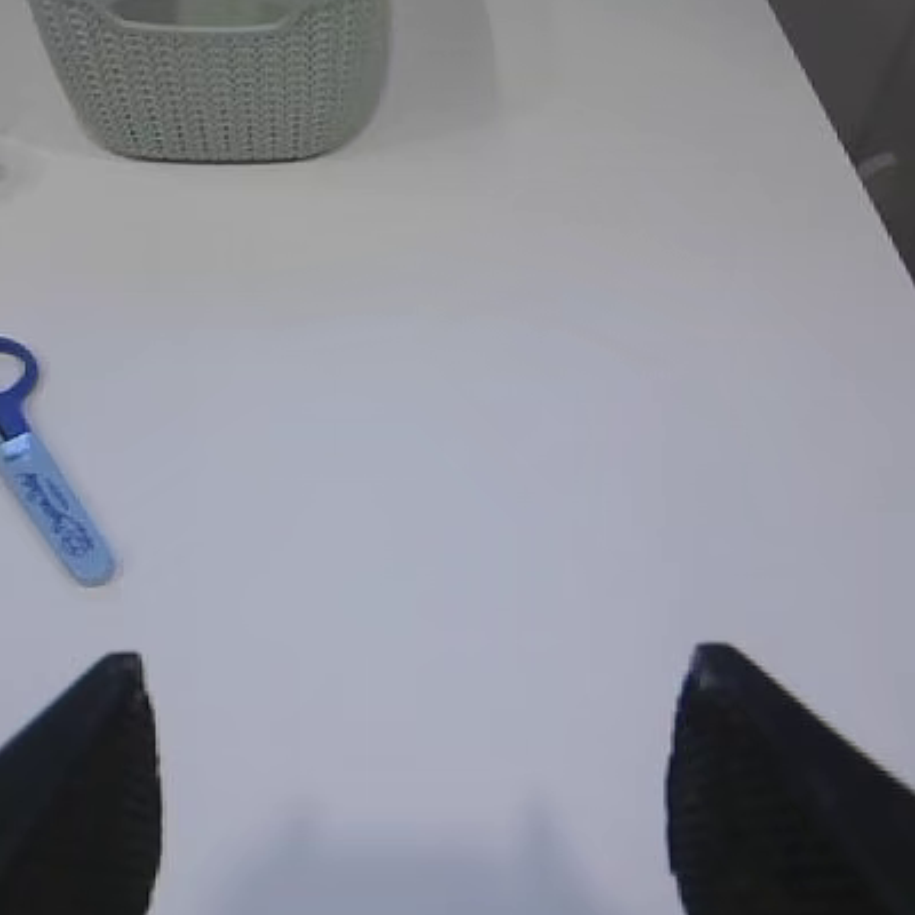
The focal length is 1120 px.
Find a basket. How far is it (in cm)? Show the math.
Pixel: (236, 49)
Edges: (49, 51), (387, 51)
Size in the image = 387 - 49 = 338 px
Actual size ≈ 14.4 cm
Distance = focal length · actual size / size in the image = 1120 · 14.4 / 338 = 47.7 cm
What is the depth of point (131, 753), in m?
0.11
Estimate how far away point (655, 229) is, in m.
0.51
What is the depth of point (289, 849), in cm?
33.2
